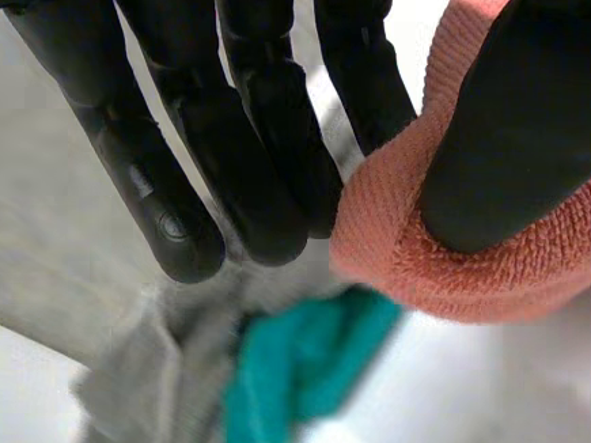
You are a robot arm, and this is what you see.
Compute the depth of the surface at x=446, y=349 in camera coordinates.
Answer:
290 millimeters
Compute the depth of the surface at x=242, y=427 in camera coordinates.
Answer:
332 millimeters
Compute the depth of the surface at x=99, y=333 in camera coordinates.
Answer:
745 millimeters
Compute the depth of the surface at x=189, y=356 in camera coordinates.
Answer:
360 millimeters
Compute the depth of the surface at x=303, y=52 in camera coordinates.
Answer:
767 millimeters
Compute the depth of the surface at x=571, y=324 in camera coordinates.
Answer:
243 millimeters
